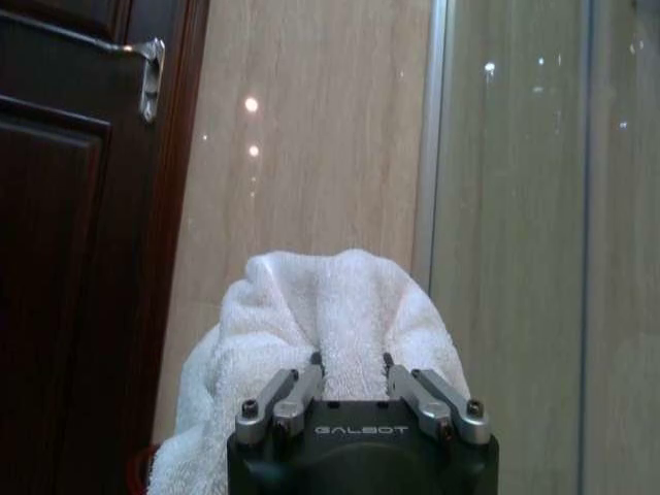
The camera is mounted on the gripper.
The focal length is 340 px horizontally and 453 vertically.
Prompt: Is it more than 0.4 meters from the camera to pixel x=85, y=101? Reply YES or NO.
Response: YES

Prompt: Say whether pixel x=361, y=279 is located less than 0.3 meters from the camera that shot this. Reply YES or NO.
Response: YES

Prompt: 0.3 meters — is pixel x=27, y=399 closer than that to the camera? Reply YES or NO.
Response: NO

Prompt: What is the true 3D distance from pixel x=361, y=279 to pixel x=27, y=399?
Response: Approximately 0.801 meters

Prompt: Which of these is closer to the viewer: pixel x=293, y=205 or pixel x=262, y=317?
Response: Pixel x=262, y=317

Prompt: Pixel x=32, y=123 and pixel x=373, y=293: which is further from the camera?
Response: Pixel x=32, y=123

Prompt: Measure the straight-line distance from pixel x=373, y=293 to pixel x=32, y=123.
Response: Approximately 0.841 meters

